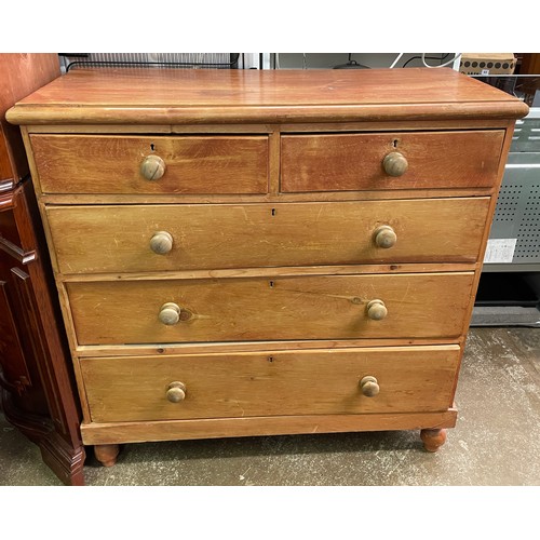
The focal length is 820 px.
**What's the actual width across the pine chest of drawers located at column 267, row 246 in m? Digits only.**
0.98

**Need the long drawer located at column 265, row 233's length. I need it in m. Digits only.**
0.95

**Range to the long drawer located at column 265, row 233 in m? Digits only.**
1.81

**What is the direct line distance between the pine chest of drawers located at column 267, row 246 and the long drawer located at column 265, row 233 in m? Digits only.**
0.03

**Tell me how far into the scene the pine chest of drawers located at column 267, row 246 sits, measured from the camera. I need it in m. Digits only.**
1.83

